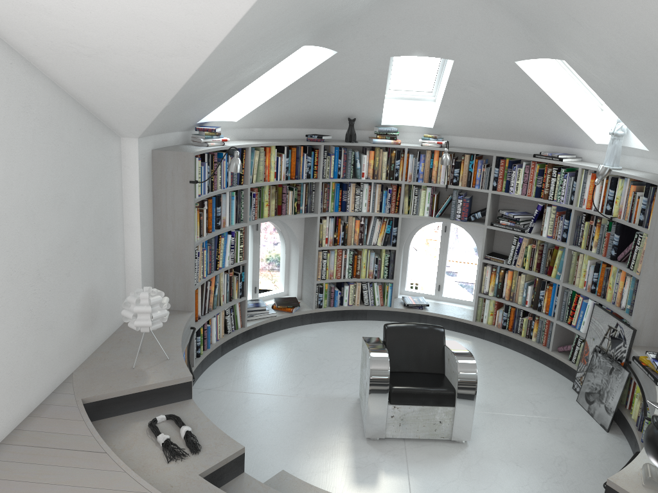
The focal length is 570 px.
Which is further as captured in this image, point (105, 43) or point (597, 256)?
point (597, 256)

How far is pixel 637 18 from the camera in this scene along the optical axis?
2809mm

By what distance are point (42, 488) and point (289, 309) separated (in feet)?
12.2

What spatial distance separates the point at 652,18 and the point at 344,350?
413 centimetres

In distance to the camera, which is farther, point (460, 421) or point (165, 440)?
point (460, 421)

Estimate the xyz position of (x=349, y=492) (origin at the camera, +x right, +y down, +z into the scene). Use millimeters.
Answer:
(135, 1762, 3809)

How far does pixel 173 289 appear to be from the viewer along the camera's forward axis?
4841 mm

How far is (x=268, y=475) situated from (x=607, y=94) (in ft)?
12.3

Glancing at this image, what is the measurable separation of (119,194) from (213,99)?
1.03 m

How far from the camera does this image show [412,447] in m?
4.33

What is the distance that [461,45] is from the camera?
16.1 feet

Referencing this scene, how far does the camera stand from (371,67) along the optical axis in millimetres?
5260

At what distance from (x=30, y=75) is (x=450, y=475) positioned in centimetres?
370

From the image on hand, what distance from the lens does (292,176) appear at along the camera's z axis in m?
5.94

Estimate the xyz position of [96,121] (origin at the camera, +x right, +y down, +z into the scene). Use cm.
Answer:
(-158, -73, 387)

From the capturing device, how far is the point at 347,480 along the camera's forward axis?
393 cm

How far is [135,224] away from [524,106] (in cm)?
368

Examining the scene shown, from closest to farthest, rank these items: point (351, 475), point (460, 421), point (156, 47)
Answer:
1. point (156, 47)
2. point (351, 475)
3. point (460, 421)

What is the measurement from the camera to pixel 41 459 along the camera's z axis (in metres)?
2.91

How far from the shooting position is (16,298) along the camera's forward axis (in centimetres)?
308

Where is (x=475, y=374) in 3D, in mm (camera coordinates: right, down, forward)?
(1109, 1098, 4304)

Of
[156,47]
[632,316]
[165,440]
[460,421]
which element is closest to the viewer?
[156,47]
